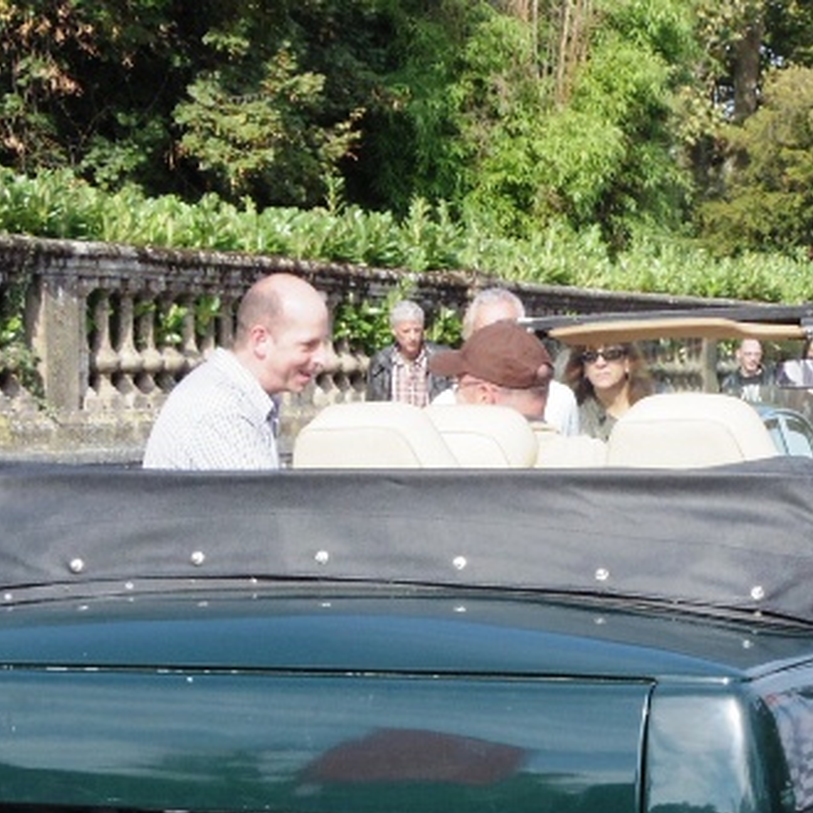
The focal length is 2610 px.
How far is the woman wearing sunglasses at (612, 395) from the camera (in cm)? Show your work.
Opposite edges: (603, 345), (603, 440)
Real span: about 30.1 cm
Span in pixels = 440 - 345 = 95 px
Distance = focal length * real span / span in pixels = 2610 * 30.1 / 95 = 827.0 cm
